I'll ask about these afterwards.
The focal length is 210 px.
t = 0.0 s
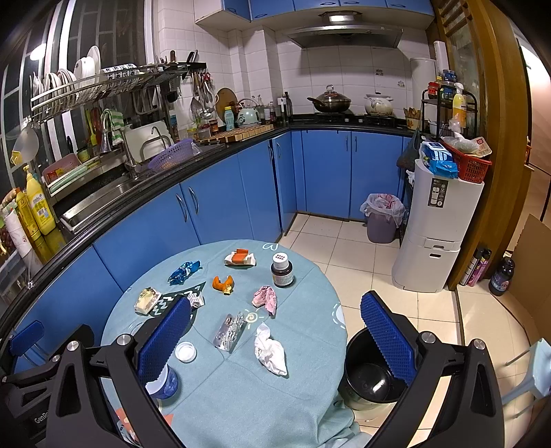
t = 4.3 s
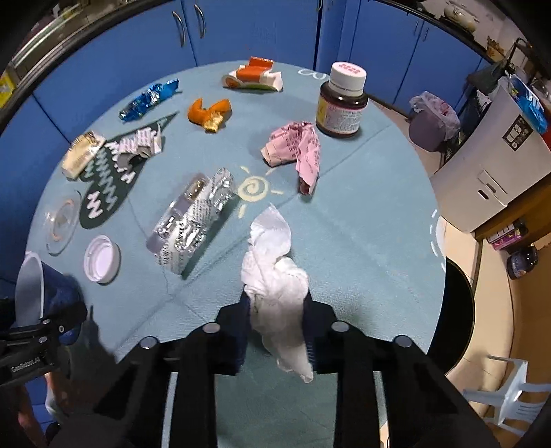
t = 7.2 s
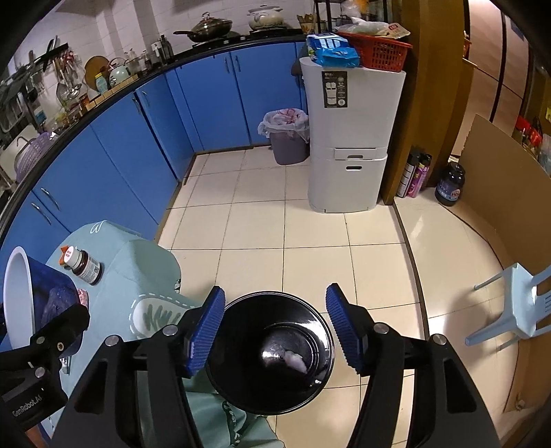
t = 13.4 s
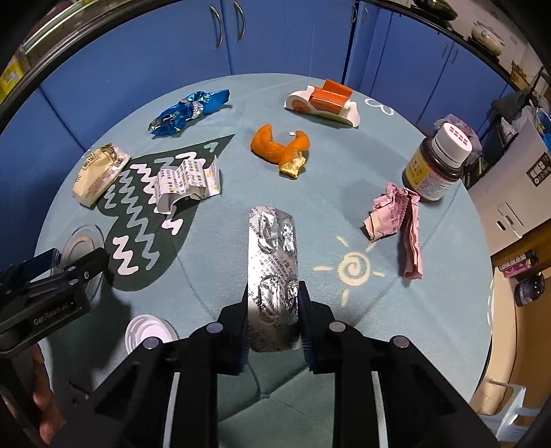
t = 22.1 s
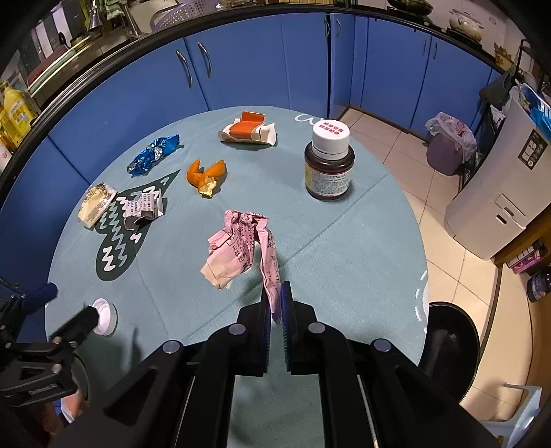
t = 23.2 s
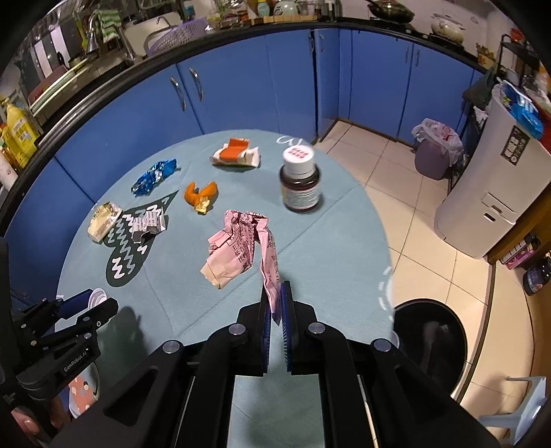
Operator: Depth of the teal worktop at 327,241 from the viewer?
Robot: 8.5in
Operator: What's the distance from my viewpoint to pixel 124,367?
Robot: 6.4in
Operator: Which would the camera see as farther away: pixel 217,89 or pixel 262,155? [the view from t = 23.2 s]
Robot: pixel 217,89
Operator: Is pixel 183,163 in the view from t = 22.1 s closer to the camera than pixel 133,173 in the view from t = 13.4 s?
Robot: no
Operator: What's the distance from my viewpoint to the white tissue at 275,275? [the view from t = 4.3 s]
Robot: 4.2in
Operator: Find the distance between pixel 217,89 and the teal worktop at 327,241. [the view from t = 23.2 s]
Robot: 23.2in
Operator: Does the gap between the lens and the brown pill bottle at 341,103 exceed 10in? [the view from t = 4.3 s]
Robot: no
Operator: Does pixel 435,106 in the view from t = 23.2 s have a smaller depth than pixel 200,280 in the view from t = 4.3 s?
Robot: no
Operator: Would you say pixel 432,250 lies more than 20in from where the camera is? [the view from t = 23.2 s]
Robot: yes
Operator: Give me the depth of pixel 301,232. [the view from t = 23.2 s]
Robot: 8.9in
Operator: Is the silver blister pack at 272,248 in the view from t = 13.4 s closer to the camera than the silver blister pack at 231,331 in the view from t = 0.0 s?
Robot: yes
